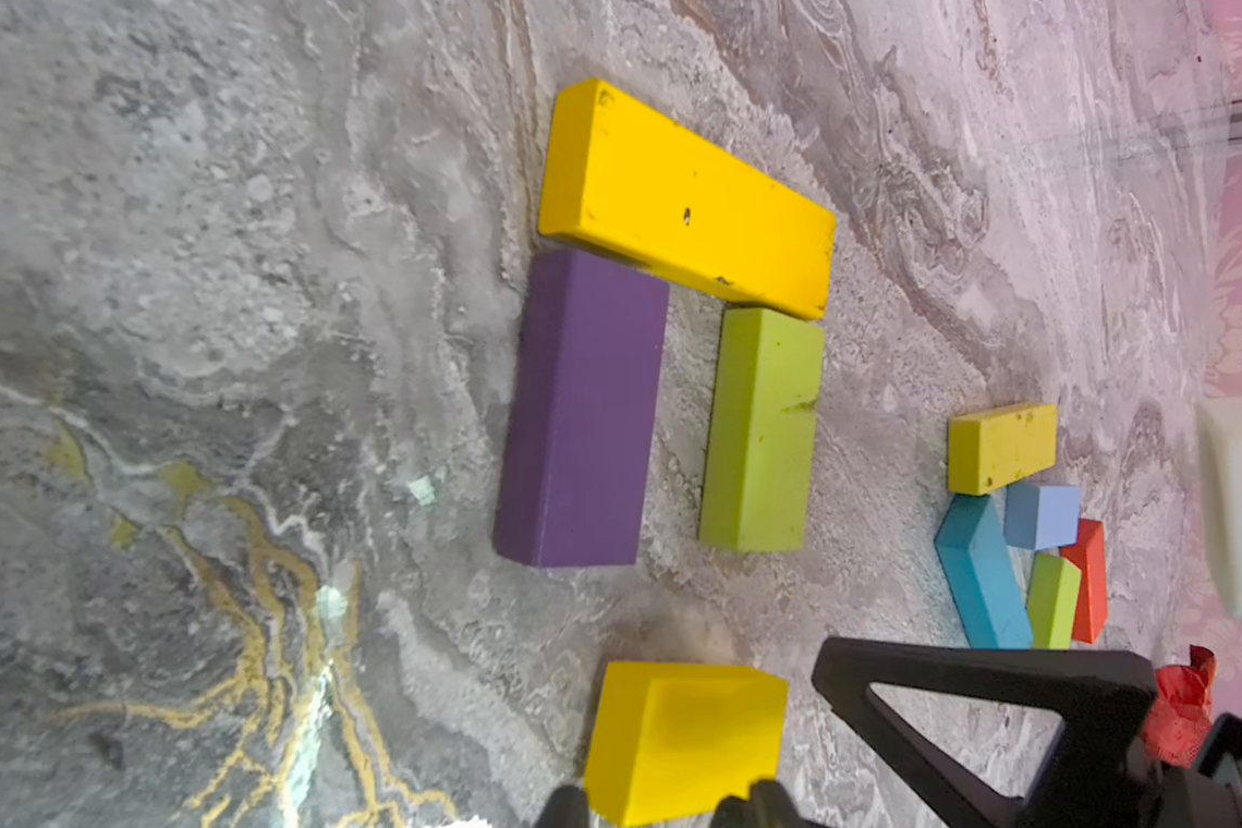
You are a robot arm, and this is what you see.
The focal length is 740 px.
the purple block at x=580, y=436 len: 59 millimetres
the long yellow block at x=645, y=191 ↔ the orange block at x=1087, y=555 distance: 362 millimetres
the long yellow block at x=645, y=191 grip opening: 32 millimetres
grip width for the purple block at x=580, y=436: 30 millimetres
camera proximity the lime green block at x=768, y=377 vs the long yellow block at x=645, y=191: the long yellow block
